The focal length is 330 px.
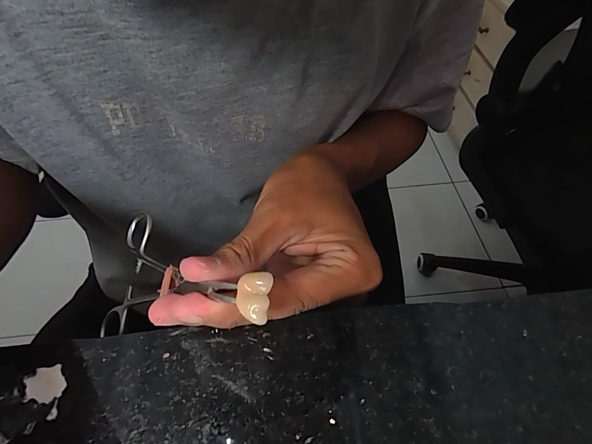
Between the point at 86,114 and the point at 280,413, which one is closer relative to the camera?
the point at 280,413

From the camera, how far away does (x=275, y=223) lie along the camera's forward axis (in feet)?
0.51

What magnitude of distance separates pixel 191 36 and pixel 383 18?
125 millimetres

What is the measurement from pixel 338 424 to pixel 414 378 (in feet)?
0.11

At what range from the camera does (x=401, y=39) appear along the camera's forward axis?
23.0 cm

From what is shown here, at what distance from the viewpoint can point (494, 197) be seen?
0.58m

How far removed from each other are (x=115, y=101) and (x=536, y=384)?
248mm

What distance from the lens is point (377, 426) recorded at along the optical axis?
11.3 centimetres

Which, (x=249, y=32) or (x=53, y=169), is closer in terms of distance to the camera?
(x=249, y=32)

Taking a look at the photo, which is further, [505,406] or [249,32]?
[249,32]

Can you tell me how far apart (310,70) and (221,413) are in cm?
19.1

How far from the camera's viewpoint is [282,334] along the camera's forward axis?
0.13 meters

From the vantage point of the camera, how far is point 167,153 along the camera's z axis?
24.1 cm

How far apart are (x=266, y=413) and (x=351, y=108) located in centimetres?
22.7

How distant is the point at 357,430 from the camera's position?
0.370ft

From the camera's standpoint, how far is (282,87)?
0.667 feet

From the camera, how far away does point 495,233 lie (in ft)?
3.29

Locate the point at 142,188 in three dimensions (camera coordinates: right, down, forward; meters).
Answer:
(-0.117, -0.025, 0.249)

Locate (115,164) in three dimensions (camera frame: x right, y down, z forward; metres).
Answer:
(-0.126, -0.040, 0.227)

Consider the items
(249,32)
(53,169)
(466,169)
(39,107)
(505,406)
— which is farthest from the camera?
(466,169)

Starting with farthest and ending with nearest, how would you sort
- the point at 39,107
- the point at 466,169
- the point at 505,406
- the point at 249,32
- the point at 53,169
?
the point at 466,169 → the point at 53,169 → the point at 39,107 → the point at 249,32 → the point at 505,406

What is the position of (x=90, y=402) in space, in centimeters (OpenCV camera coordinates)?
(-7.7, 6.7, 12.2)

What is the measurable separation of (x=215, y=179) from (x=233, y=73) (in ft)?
0.31
